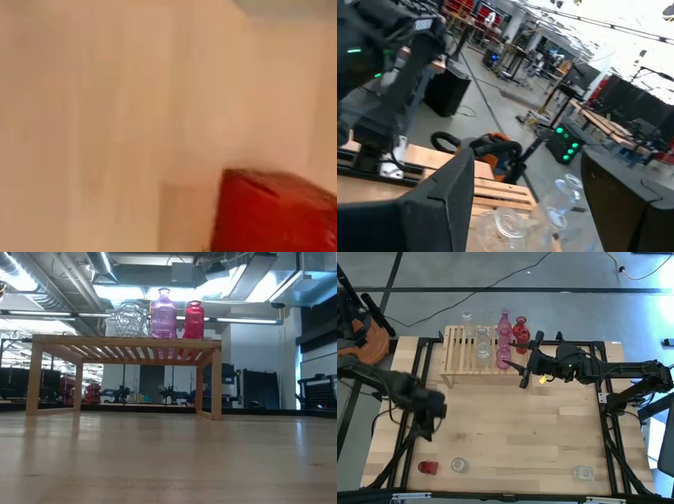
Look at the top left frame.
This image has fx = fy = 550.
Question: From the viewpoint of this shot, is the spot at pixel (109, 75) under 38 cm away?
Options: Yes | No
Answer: Yes

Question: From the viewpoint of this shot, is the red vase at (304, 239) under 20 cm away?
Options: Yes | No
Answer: No

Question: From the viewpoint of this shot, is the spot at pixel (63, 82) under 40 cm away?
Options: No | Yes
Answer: Yes

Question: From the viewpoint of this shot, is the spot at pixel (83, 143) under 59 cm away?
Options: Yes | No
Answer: Yes

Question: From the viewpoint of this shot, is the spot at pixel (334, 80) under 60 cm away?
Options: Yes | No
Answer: Yes

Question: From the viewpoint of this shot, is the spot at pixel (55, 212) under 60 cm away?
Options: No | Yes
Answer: Yes

